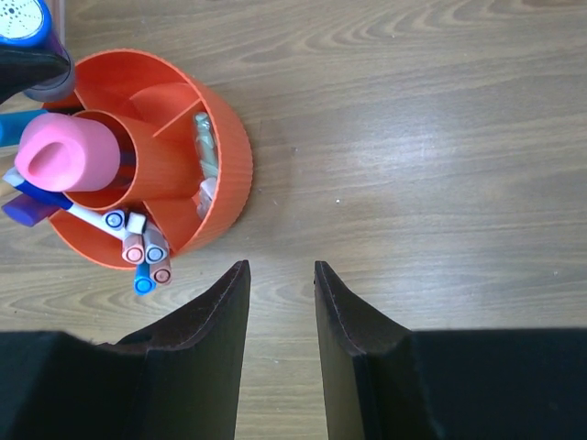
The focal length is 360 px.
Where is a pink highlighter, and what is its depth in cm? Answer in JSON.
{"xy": [68, 153], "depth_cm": 18.4}
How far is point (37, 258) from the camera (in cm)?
38.2
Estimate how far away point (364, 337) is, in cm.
7.3
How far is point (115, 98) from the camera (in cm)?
28.7
